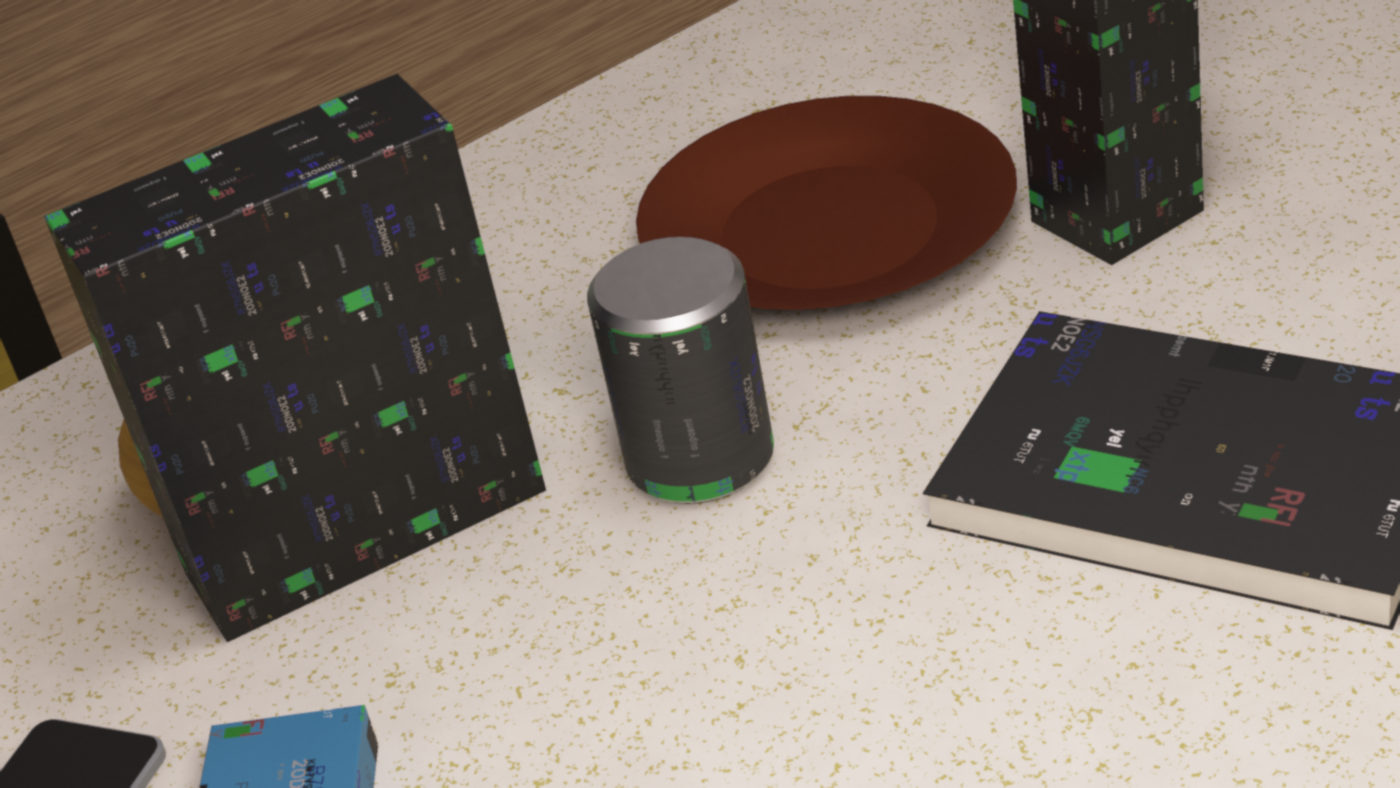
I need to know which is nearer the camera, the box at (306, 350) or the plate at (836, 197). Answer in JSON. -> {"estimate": "box"}
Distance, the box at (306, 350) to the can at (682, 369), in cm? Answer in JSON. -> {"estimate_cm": 16.9}
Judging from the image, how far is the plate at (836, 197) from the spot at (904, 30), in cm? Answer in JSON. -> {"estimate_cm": 19.3}
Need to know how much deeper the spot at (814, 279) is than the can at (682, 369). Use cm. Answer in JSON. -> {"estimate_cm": 17.9}
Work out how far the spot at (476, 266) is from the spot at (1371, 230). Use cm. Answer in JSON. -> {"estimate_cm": 47.4}
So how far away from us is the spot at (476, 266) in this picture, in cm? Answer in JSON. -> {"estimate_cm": 104.1}
